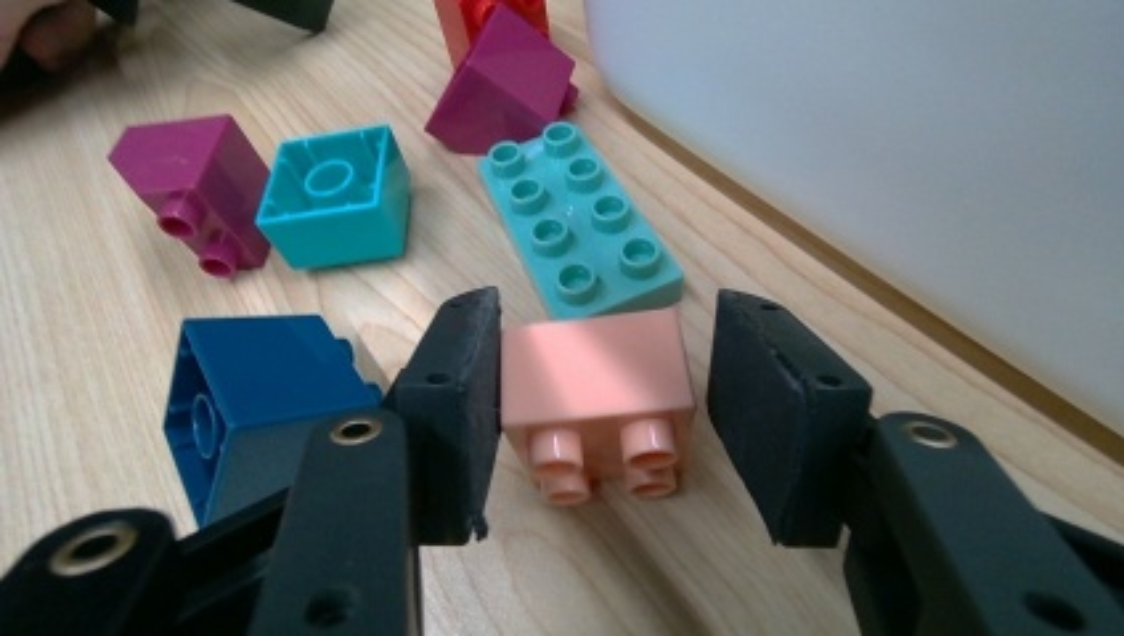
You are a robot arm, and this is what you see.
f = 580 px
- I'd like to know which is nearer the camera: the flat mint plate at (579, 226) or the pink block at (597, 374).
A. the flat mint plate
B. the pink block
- B
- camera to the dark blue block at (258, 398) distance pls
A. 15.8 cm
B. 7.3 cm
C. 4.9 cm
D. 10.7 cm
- D
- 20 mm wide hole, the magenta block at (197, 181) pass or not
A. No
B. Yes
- A
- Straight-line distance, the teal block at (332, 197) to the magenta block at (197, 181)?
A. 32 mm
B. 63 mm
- A
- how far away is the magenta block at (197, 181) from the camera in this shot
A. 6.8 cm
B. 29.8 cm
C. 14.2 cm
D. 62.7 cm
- C
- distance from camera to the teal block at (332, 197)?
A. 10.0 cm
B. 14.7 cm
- B
